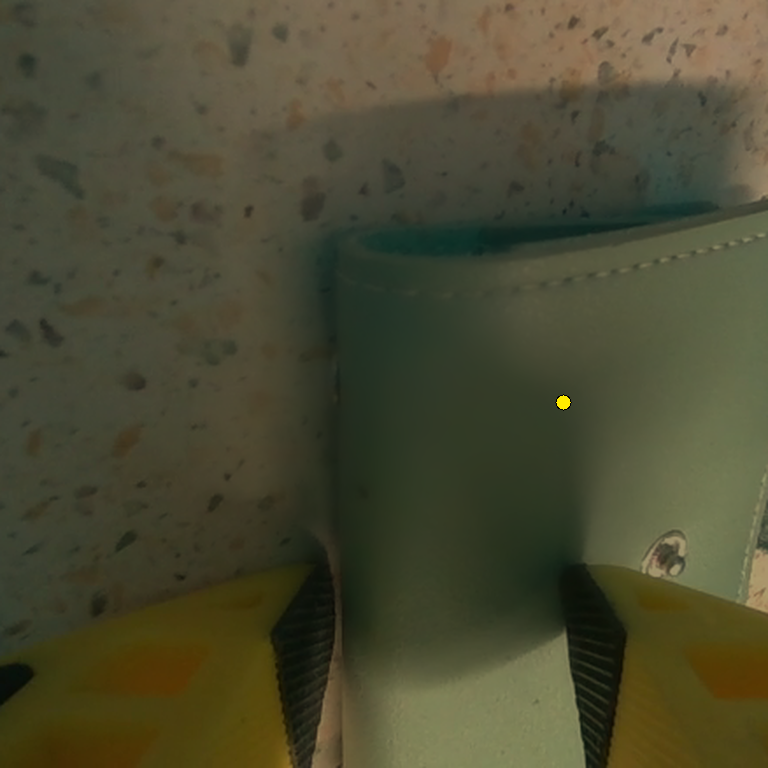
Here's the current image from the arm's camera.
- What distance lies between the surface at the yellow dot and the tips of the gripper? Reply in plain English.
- The surface at the yellow dot lies roughly 0.033 meters from the fingertips.
